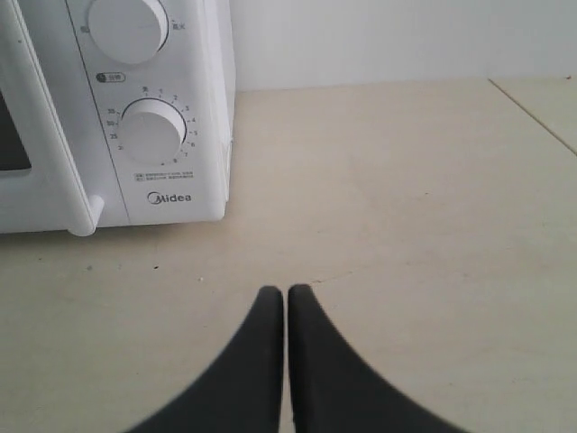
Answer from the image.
Input: I need the actual distance from pixel x=462, y=343 to pixel x=174, y=207, not the on-screen one. Report lengths in cm. Round it. Return JSON.
Output: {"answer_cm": 25}
Input: Could you estimate how far pixel x=329, y=44 is from the camera (cm)? Round it. Return JSON.
Output: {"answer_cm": 64}
Input: How far into the scene is pixel x=462, y=343, counting from the camera (cm)? Round it. Return JSON.
Output: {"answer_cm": 31}
Input: Depth of pixel x=569, y=175 from the viewer (cm)? Round it. Return JSON.
Output: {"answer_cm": 47}
Input: What's the range from the camera to pixel x=171, y=179 (cm)? Round it. Return JSON.
Output: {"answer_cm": 36}
